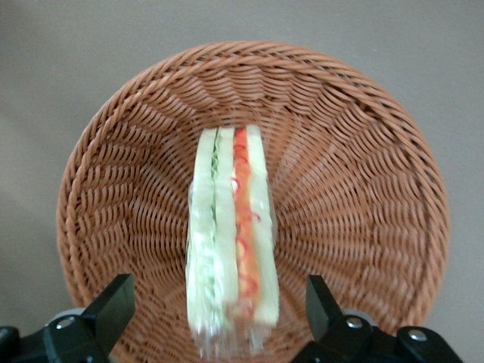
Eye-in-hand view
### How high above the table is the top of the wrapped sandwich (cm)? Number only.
13.8

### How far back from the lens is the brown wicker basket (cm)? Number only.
25.3

